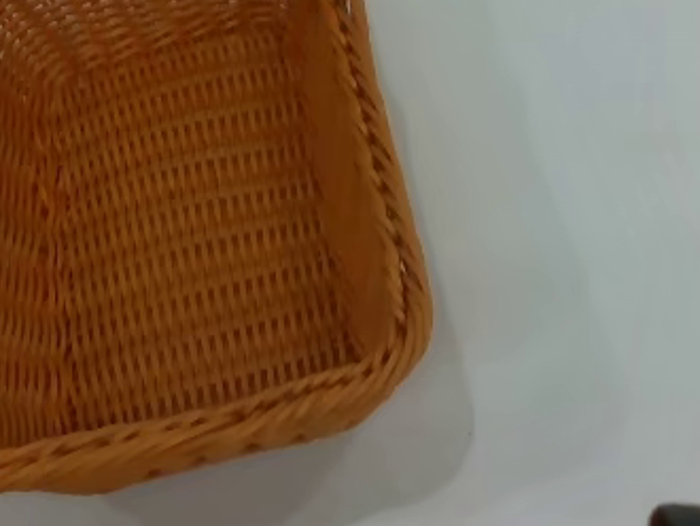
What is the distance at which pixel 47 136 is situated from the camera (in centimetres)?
61.7

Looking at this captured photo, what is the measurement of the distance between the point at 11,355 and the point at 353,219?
15.1cm

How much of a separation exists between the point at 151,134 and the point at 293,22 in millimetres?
86

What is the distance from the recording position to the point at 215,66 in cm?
62.6

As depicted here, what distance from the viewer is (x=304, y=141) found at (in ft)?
1.946

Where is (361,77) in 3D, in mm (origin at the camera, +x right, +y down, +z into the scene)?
(5, -73, 503)

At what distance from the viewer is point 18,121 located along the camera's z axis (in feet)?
1.997

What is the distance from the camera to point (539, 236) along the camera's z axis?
556mm

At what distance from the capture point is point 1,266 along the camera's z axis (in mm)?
548

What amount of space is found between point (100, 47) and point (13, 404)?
0.202 meters

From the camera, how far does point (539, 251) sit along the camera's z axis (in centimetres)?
55.2

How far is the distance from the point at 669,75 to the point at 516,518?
0.222 meters

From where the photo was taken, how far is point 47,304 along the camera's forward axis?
0.563 meters

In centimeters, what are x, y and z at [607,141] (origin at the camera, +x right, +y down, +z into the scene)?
(11.5, -5.4, 57.5)

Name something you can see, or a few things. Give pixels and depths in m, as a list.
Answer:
- brown basket (143,170): 0.599 m
